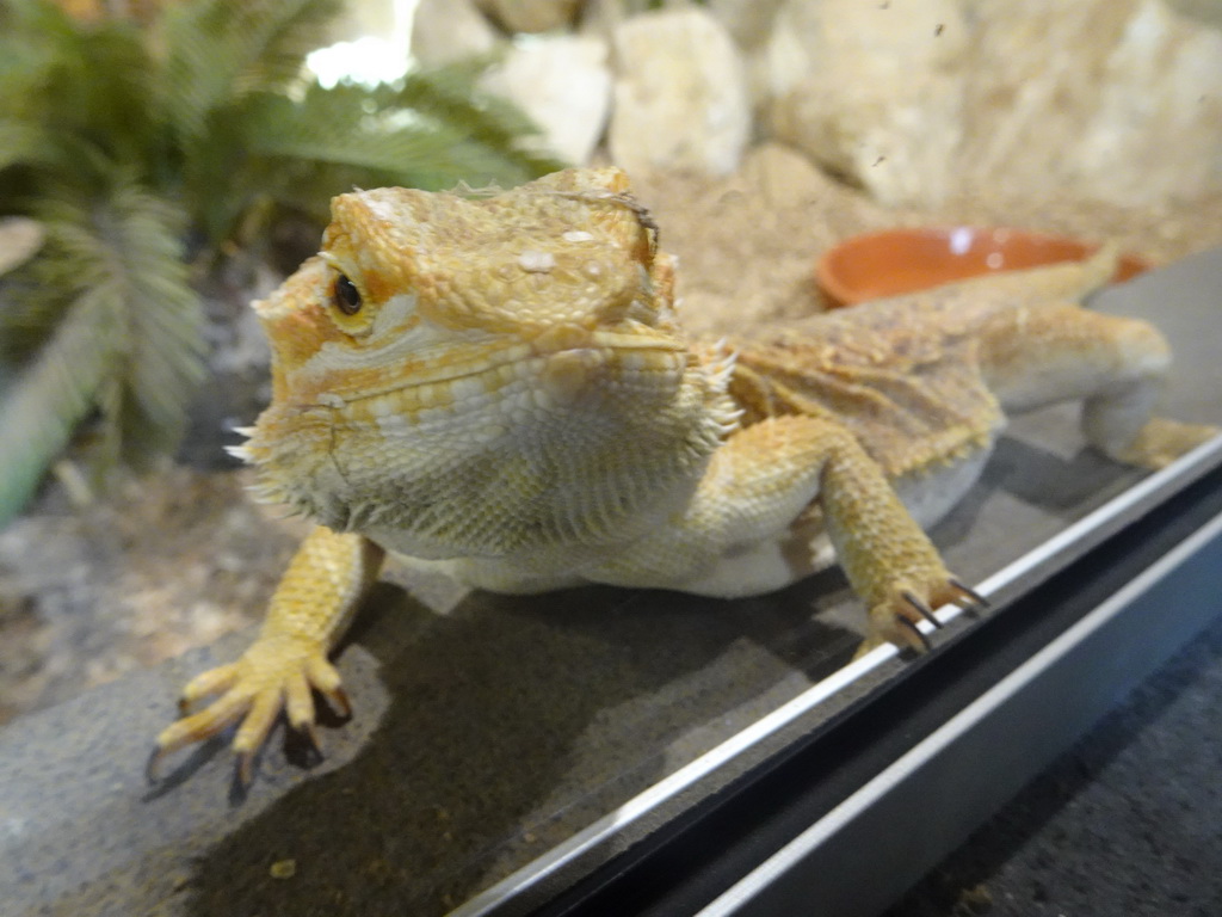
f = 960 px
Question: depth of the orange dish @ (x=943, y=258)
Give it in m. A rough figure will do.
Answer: 0.42 metres.

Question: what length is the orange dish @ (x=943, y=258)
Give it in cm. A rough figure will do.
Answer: 14 centimetres.

